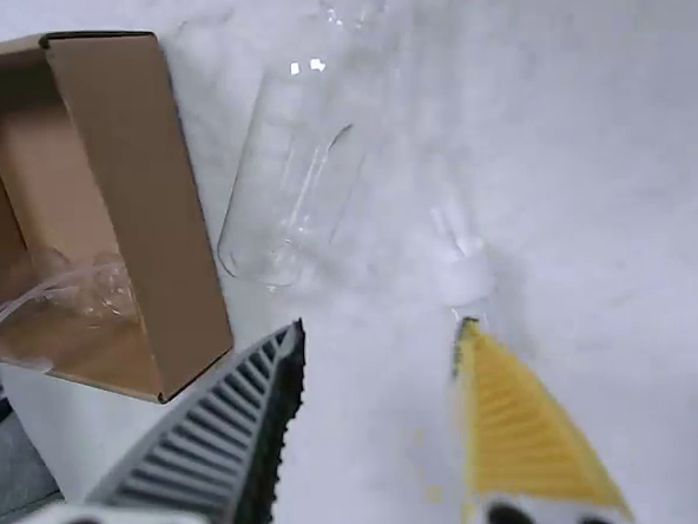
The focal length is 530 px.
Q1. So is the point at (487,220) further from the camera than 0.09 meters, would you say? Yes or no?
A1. yes

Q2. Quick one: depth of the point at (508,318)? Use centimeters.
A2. 20.7

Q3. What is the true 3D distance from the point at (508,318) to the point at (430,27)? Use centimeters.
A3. 11.0

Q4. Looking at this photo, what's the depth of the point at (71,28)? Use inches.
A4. 9.8

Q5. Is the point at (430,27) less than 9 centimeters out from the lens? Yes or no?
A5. no

